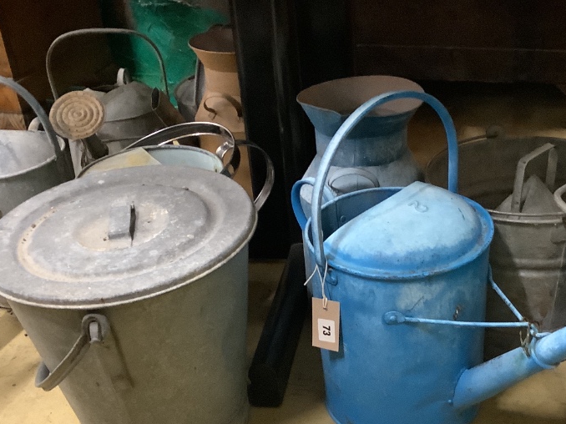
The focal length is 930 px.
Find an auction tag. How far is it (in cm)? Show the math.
Location: (325, 324)
Endpoints: (322, 298), (326, 349)
Span in the image = √((326 - 322)² + (349 - 298)²) = 51 px
Real span ≈ 6.4 cm
Depth = focal length · real span / span in the image = 930 · 6.4 / 51 = 116.7 cm
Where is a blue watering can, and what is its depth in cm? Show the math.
Location: (420, 305)
Endpoints: (338, 130), (473, 417)
Span in the image = √((473 - 338)² + (417 - 130)²) = 317 px
Real span ≈ 39.8 cm
Depth = focal length · real span / span in the image = 930 · 39.8 / 317 = 116.8 cm
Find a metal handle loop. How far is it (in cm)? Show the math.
Location: (341, 139)
Endpoints: (312, 206), (438, 102)
Span in the image = √((438 - 312)² + (206 - 102)²) = 163 px
Real span ≈ 19.6 cm
Depth = focal length · real span / span in the image = 930 · 19.6 / 163 = 111.8 cm
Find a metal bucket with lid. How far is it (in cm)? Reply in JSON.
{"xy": [135, 310], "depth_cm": 106.3}
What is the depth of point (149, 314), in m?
1.07
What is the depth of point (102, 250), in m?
1.09
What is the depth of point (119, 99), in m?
1.60
